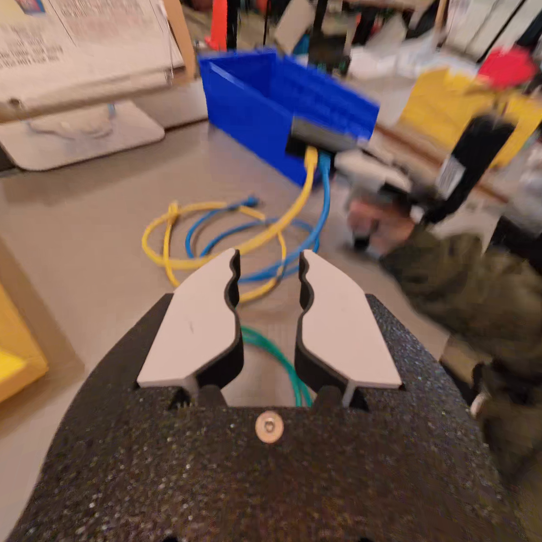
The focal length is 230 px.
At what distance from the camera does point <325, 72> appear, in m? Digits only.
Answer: 0.687
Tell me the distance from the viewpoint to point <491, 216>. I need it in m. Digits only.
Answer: 0.480
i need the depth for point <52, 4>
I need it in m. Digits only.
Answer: 0.247
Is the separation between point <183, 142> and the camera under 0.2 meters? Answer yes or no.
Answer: no
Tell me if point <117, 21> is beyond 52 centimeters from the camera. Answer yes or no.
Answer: no
